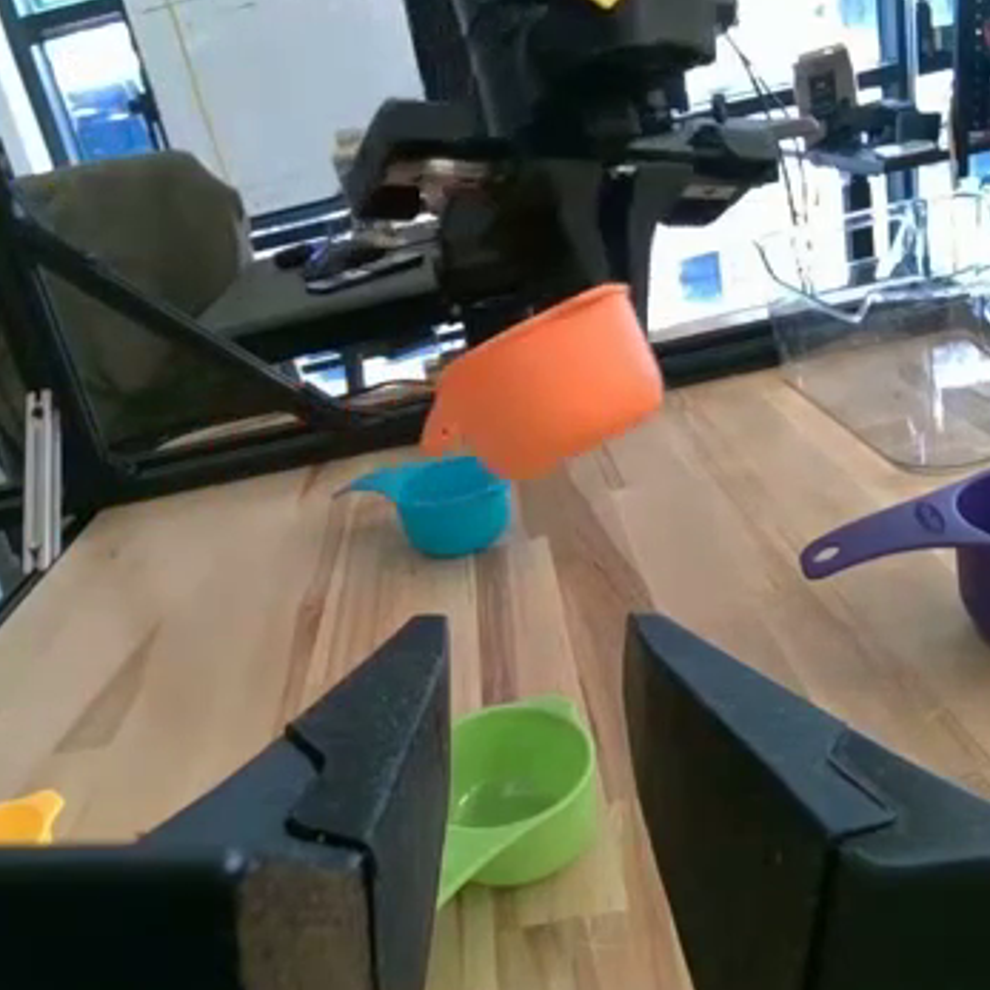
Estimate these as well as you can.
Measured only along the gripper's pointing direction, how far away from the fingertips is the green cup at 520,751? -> 19.5 centimetres
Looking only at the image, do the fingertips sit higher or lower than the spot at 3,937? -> higher
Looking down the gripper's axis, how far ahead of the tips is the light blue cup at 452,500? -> 40.4 centimetres
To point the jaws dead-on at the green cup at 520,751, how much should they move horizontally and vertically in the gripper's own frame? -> 1.1 centimetres to the right / 15.7 centimetres down
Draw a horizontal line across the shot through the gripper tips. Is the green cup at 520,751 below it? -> yes
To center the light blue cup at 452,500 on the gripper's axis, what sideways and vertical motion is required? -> 1.6 centimetres to the left / 13.7 centimetres down
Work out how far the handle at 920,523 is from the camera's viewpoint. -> 36.9 centimetres
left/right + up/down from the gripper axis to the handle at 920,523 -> 17.2 centimetres to the right / 8.6 centimetres down
